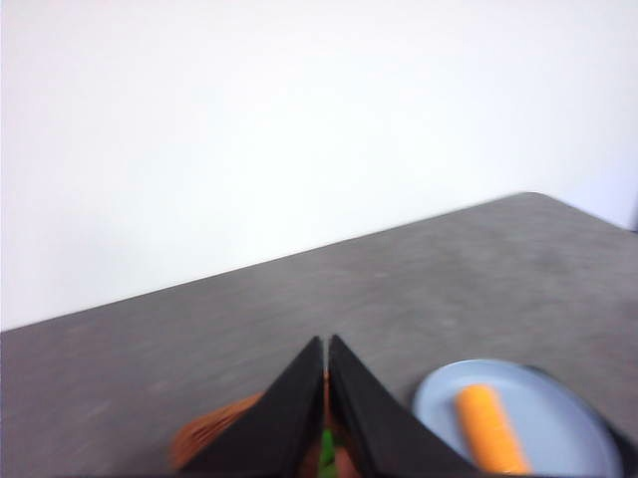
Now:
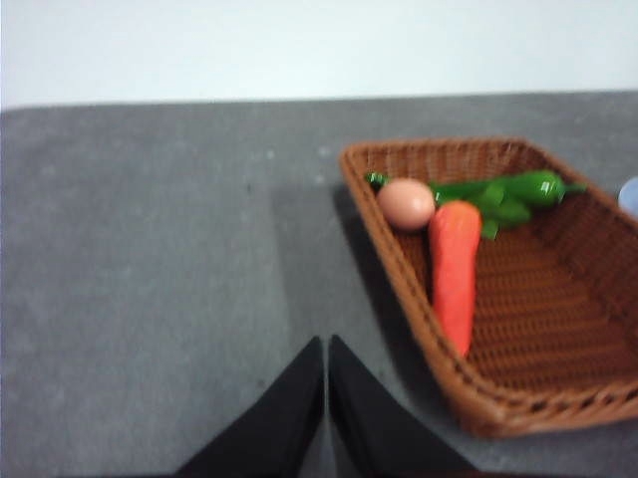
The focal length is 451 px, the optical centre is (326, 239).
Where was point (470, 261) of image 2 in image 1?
out of view
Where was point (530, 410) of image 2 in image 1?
out of view
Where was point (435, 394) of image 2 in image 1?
out of view
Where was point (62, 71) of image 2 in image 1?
out of view
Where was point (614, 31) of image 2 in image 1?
[397, 184]
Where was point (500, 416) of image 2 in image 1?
out of view
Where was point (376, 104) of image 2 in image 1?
[203, 290]
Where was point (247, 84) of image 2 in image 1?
[61, 300]
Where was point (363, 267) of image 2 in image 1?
out of view
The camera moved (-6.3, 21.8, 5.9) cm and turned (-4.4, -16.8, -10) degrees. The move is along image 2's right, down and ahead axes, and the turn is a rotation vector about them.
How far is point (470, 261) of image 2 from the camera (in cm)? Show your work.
In image 1: out of view, so can't triangulate
Depth ≈ 31.3 cm
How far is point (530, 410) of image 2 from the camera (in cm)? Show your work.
In image 1: out of view, so can't triangulate
Depth ≈ 19.0 cm
